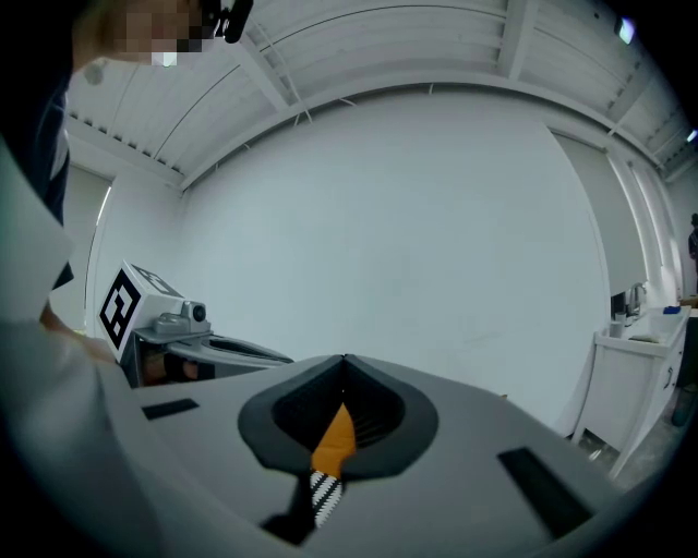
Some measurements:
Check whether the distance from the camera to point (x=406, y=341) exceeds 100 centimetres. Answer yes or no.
no
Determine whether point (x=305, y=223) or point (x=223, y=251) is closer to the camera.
point (x=305, y=223)
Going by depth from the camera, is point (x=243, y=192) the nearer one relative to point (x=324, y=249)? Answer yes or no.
no
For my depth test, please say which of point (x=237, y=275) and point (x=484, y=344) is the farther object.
point (x=237, y=275)
